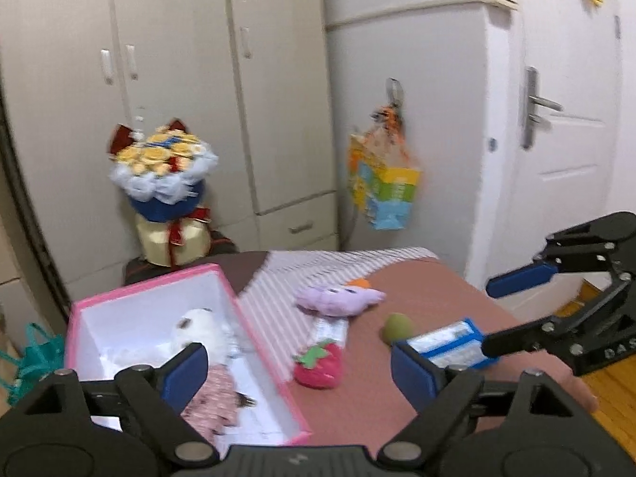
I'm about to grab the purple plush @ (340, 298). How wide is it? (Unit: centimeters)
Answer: Looks like 4 cm.
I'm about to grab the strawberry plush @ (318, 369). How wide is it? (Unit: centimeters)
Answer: Looks like 6 cm.
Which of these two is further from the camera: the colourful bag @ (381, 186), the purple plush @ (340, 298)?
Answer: The colourful bag is further away.
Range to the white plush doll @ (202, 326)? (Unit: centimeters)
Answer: Approximately 43 cm.
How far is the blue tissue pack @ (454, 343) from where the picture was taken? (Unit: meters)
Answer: The blue tissue pack @ (454, 343) sits about 0.43 m away.
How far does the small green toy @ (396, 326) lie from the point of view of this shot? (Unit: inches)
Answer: 18 in from the camera.
